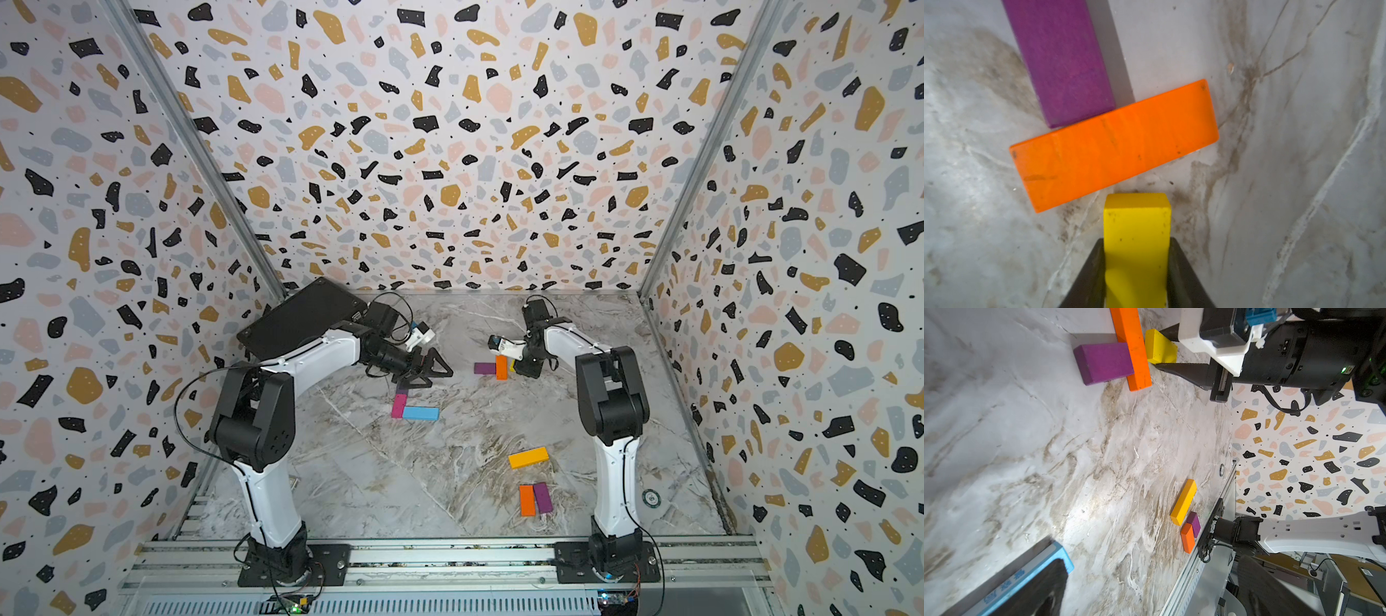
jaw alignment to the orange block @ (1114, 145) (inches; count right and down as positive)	0, -2
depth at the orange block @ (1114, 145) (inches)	3
